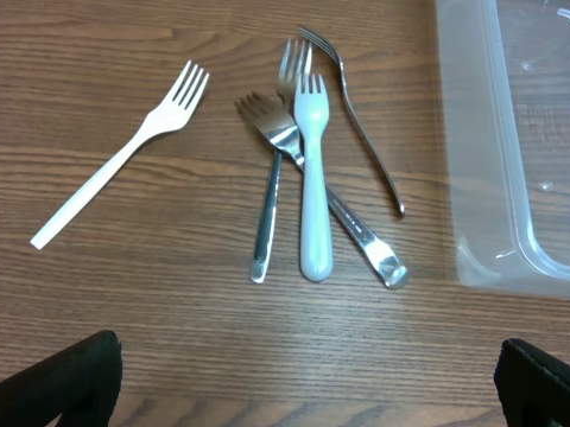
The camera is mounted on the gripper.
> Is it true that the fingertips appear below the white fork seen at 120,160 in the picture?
Yes.
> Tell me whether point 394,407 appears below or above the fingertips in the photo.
In the photo, point 394,407 is below the fingertips.
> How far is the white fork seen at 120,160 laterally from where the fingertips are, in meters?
Compared with the fingertips, the white fork seen at 120,160 sits off to the side by 0.137 m left.
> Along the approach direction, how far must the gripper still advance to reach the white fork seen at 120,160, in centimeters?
The axial distance from the jaws to the white fork seen at 120,160 is 19.4 cm.
